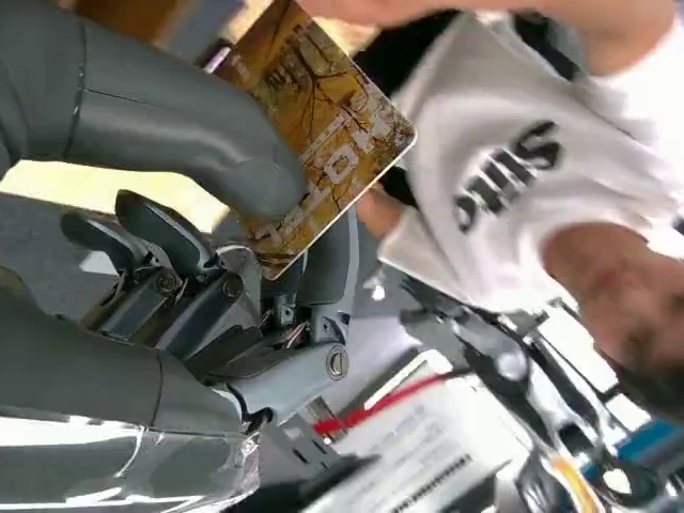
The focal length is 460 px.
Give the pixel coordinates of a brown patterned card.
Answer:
[323, 128]

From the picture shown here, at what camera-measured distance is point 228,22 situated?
32.7 cm

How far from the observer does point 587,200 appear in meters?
0.777

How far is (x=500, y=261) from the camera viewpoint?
2.843 feet

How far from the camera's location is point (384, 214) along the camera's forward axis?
994mm

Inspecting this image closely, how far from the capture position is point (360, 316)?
4226 millimetres

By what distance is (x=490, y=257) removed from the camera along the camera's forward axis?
0.874 metres

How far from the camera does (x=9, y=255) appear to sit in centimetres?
121.6

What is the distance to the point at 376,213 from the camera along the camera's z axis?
100.1 centimetres
